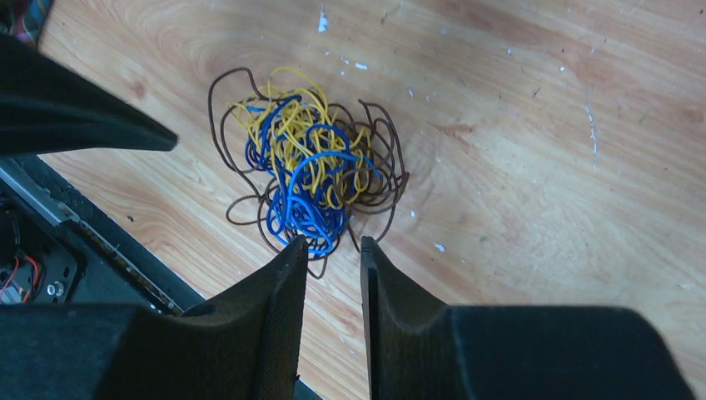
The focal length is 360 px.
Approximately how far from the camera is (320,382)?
251 mm

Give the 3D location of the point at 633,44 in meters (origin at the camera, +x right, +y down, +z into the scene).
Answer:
(0.145, -0.078, 0.181)

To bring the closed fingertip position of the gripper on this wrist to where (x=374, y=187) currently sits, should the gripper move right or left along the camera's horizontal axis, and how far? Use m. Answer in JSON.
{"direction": "right", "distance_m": 0.022}

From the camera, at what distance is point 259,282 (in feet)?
0.307

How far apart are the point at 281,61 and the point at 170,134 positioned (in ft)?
0.427

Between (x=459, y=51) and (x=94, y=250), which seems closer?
(x=459, y=51)

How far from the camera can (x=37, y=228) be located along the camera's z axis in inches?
13.49

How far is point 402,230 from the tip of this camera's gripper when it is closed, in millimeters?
87

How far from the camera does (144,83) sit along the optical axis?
0.981 ft

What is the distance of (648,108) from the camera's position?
180mm

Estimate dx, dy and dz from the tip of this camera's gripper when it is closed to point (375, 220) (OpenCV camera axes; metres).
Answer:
(0.023, -0.005, 0.084)

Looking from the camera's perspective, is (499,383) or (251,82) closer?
(499,383)

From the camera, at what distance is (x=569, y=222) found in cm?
19.4

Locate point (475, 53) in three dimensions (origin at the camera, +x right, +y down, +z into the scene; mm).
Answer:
(74, -84, 208)

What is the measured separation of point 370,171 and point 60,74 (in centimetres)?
16.0

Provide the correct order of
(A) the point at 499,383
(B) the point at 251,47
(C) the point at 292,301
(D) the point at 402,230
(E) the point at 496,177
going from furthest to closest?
(B) the point at 251,47
(D) the point at 402,230
(E) the point at 496,177
(C) the point at 292,301
(A) the point at 499,383

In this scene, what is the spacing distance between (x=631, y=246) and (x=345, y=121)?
17.6 cm

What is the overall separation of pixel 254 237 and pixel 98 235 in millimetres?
188

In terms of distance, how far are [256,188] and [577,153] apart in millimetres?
206

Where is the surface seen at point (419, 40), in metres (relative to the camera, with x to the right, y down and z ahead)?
(0.043, -0.096, 0.219)

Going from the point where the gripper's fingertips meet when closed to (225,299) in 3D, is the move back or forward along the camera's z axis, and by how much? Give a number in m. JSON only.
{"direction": "back", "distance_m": 0.067}

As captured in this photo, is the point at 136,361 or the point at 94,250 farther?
the point at 94,250

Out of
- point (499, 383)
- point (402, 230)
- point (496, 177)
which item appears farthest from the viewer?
point (402, 230)

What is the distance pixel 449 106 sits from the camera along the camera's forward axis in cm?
21.4

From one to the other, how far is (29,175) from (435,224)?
41.0cm

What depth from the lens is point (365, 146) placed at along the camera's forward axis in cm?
22.7

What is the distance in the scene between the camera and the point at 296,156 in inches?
7.96
